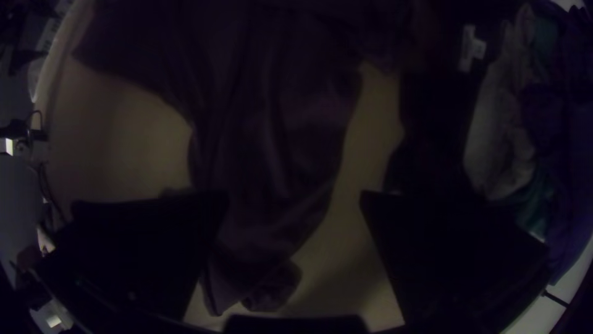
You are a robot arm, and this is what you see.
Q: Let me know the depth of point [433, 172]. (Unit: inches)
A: about 6.0in
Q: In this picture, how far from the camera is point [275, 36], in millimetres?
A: about 210mm
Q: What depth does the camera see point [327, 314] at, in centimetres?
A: about 19.9cm
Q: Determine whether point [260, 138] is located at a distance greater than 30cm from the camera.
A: nope
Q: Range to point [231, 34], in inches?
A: about 8.6in
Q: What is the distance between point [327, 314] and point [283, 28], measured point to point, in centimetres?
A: about 34.5cm
